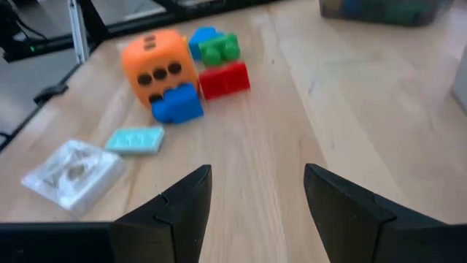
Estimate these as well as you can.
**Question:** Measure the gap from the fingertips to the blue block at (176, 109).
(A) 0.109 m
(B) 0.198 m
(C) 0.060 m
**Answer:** B

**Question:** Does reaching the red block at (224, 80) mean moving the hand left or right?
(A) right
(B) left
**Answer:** B

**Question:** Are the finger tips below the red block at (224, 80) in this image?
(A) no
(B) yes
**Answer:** B

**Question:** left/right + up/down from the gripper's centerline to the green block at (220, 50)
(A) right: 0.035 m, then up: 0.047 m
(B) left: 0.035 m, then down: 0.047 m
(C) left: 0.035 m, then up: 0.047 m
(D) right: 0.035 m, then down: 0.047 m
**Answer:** C

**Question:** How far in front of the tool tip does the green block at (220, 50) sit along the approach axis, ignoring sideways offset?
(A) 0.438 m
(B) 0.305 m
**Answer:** B

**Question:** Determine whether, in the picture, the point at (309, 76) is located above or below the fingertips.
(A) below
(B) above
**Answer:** B

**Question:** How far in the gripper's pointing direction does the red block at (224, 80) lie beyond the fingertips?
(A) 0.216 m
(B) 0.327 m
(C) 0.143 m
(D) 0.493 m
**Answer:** A

